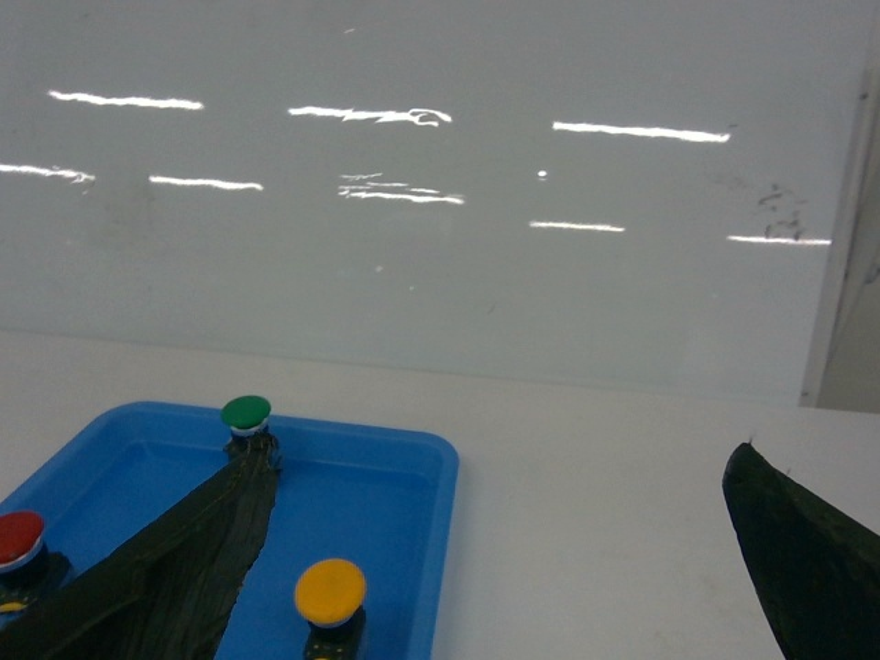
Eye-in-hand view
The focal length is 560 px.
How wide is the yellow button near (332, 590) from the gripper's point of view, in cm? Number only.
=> 3.7
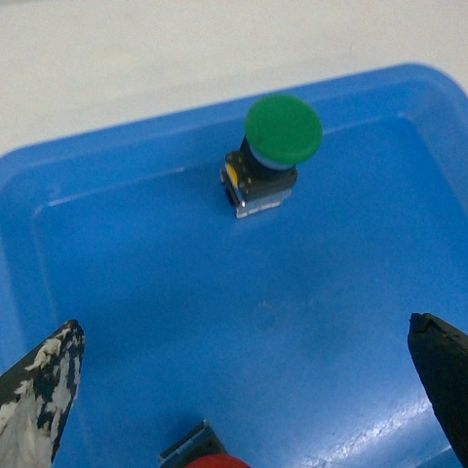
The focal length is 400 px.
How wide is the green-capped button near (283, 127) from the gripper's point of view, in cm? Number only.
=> 3.7
